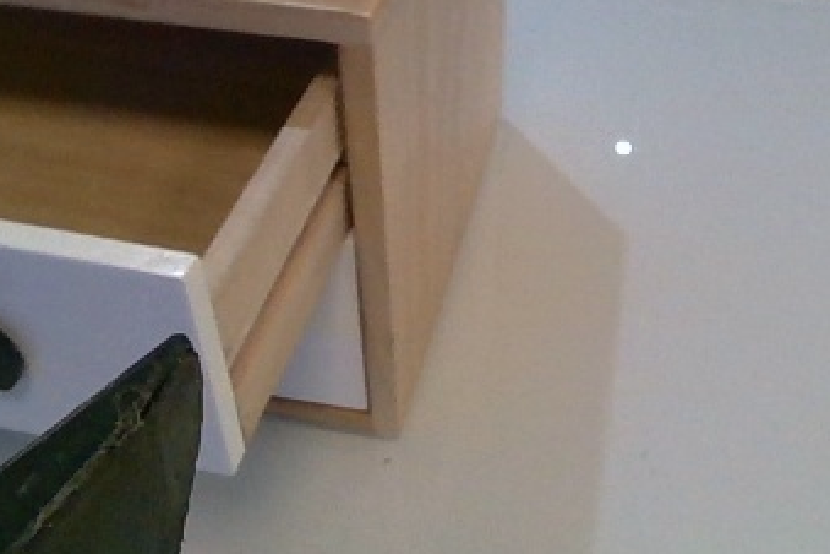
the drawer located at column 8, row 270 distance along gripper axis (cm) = 11.3
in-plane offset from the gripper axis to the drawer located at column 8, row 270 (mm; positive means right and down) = [-132, 71]
